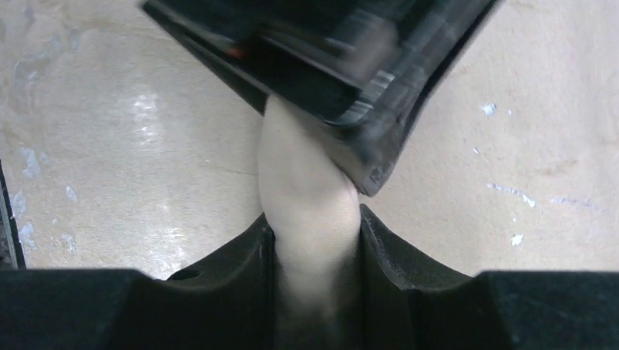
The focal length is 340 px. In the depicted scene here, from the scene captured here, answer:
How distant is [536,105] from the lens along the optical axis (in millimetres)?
173

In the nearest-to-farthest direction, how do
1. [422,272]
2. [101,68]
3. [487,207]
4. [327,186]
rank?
[422,272], [327,186], [101,68], [487,207]

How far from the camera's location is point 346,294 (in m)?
0.12

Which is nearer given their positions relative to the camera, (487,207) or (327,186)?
(327,186)

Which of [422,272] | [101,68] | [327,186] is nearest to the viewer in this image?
[422,272]

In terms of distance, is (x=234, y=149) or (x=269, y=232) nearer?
(x=269, y=232)

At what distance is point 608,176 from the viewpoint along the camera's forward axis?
18.0cm

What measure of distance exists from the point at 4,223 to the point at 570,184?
27.5 centimetres

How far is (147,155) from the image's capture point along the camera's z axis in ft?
0.49

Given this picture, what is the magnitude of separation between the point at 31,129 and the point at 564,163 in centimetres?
26.0

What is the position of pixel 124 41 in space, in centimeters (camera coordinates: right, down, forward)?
(-8.1, -5.8, 14.9)

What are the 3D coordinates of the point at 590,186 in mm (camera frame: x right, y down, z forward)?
(157, 6, 178)

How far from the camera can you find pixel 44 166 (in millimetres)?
146

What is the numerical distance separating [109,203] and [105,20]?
0.08 metres

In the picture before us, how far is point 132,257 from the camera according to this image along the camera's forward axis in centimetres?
15.2

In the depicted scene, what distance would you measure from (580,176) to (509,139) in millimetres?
49

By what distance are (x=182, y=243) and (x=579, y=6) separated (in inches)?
9.42

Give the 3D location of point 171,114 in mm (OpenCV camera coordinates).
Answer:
(-62, -27, 152)

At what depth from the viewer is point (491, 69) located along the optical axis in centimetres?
16.9

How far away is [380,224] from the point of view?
0.377 ft

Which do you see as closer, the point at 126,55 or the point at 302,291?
the point at 302,291

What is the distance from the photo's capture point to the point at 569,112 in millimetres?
176
